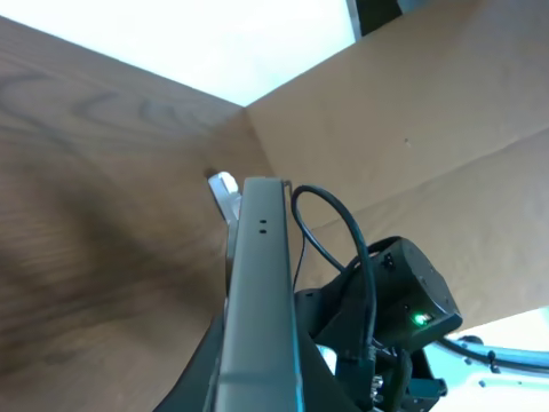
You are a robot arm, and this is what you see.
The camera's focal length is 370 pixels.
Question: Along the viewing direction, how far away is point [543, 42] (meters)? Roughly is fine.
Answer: 0.86 m

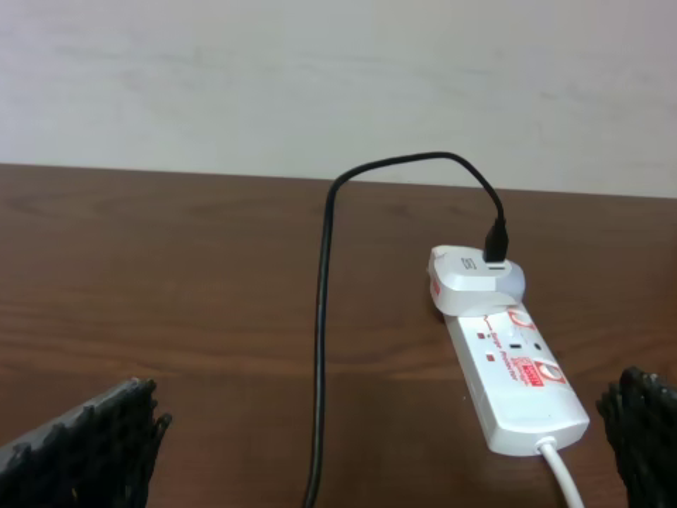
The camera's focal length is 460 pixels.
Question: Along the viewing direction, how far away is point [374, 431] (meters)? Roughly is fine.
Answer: 0.28 m

